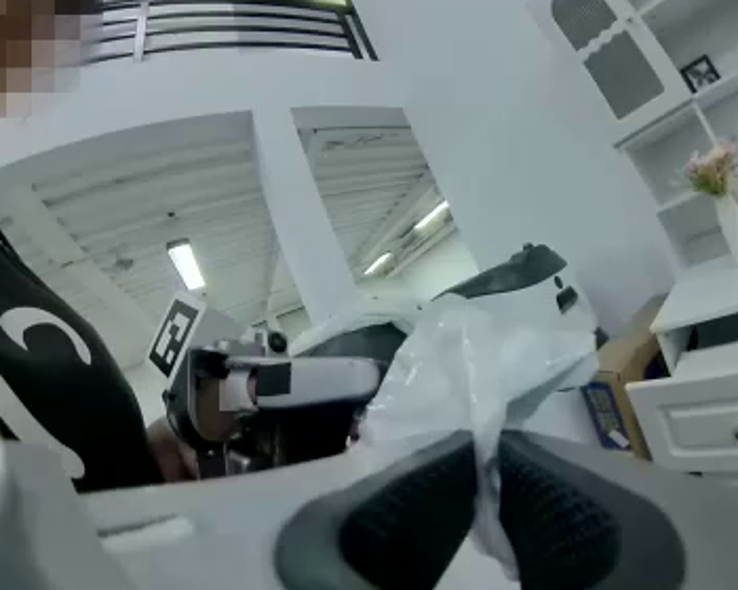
What's the camera depth reading for the crumpled bag at pixel [471, 369] (m)? Use a full sentence.
The image puts the crumpled bag at pixel [471, 369] at a depth of 0.11 m.

Give me the direct distance from the surface at [384, 188] to the crumpled bag at pixel [471, 369]. Use m. Use a full sentence.
Going straight from the surface at [384, 188] to the crumpled bag at pixel [471, 369] covers 3.91 m.

Camera distance of the surface at [614, 403] (m)? Use a full sentence.
The surface at [614, 403] sits 0.66 m from the camera.

How much distance lies between the surface at [209, 414] and the surface at [315, 312], point to point (m)? Use a full sentence.
Going straight from the surface at [209, 414] to the surface at [315, 312] covers 1.41 m.

Distance between the surface at [614, 403] and the surface at [561, 357] please
Use m. Use a full sentence.
The surface at [561, 357] lies at a distance from the surface at [614, 403] of about 0.84 m.

Need to know how much deeper the surface at [384, 188] is than the surface at [561, 357]. Use m. Use a full sentence.
Behind the surface at [561, 357], at a greater camera distance, sits the surface at [384, 188], by 3.69 m.

What depth would a depth sensor at the camera report for the surface at [209, 414] (m)? Use a full sentence.
From where the picture was taken, the surface at [209, 414] is about 0.21 m away.

